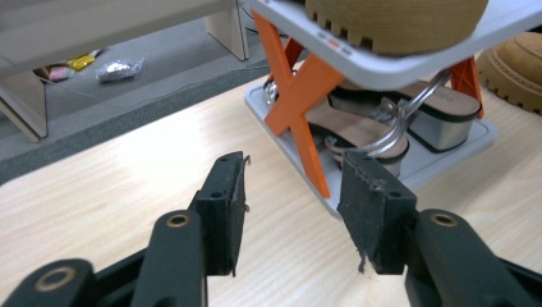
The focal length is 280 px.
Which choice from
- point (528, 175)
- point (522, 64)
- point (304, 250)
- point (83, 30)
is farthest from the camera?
point (83, 30)

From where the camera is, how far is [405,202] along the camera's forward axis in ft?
0.236

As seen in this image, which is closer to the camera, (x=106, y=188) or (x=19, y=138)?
(x=106, y=188)

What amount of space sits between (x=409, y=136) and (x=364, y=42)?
0.204 m

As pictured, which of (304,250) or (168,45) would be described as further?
(168,45)

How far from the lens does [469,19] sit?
0.516 ft

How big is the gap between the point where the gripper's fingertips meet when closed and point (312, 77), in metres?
0.132

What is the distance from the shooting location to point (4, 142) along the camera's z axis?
1.415m

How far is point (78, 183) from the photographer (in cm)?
34.6

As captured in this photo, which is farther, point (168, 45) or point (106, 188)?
point (168, 45)

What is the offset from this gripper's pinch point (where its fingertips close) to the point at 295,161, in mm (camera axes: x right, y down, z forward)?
(20, 2, 213)

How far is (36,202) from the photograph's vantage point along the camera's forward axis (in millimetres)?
331

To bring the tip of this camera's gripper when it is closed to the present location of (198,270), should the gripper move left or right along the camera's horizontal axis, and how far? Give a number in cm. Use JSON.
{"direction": "left", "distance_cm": 2.3}

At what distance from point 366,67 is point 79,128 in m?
1.659

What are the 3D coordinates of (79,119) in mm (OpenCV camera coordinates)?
(-1034, -186, 1492)

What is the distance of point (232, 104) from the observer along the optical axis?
42.8cm

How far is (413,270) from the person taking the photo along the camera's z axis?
0.070 m

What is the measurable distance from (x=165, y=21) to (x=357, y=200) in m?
1.578

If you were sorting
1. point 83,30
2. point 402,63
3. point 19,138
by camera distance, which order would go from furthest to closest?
1. point 19,138
2. point 83,30
3. point 402,63

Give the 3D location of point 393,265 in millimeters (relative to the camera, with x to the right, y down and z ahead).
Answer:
(34, 31, 77)

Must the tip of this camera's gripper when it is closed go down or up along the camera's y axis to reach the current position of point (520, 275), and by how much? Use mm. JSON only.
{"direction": "down", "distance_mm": 19}

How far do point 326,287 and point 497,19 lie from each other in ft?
0.783

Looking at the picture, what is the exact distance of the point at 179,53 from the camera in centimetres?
191.4

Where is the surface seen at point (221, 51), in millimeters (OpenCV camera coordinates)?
(-329, -690, 1871)

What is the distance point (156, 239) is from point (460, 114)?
31.6 cm

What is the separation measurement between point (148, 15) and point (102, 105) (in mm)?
581

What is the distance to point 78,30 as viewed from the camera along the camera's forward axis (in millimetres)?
1233
